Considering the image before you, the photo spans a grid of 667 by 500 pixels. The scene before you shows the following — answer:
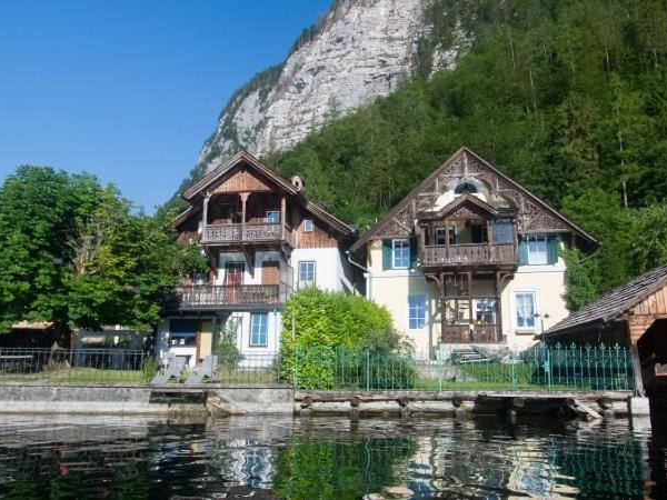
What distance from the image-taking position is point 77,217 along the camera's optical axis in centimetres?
2792

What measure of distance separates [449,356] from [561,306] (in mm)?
6779

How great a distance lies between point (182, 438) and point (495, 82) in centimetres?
6641

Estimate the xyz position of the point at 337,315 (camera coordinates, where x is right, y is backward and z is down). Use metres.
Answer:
(0.17, -22.37, 2.57)

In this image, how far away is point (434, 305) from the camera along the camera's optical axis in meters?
31.6

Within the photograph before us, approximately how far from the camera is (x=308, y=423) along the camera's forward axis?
16.8 meters

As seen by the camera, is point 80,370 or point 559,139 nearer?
point 80,370

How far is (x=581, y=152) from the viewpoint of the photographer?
1931 inches

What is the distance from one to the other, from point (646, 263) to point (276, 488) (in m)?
29.4

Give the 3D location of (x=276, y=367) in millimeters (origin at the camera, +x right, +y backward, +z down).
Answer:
(-2075, -20713, 4272)

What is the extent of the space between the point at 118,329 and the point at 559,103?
5065 centimetres

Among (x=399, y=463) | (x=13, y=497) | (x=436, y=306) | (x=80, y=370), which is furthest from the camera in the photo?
(x=436, y=306)

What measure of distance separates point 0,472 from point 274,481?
4519 millimetres

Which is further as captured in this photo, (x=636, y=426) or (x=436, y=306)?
(x=436, y=306)

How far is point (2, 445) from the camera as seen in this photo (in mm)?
12331

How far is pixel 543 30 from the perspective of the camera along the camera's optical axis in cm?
7837

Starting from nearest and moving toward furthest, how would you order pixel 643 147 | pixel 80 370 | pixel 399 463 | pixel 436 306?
pixel 399 463, pixel 80 370, pixel 436 306, pixel 643 147

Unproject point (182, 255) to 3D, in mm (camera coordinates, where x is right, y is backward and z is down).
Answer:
(-8285, -31520, 272)

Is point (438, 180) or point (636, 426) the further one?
point (438, 180)

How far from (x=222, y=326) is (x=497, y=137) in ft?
122

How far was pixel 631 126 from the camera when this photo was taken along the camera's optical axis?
1998 inches

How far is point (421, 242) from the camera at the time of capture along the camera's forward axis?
30.7 m

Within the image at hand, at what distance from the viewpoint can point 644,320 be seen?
16.8 meters
